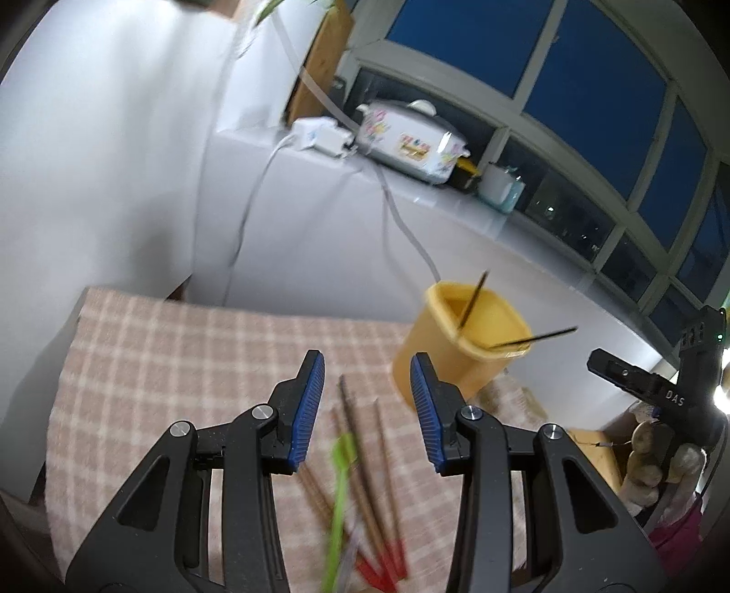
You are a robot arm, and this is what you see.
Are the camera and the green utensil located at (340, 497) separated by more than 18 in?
No.

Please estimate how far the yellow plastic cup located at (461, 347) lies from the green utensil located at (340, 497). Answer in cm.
18.8 cm.

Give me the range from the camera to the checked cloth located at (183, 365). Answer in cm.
25.2 cm.

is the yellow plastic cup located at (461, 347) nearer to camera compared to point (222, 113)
Yes.

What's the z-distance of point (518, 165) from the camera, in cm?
103.5 cm.

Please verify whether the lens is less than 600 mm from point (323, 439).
Yes.

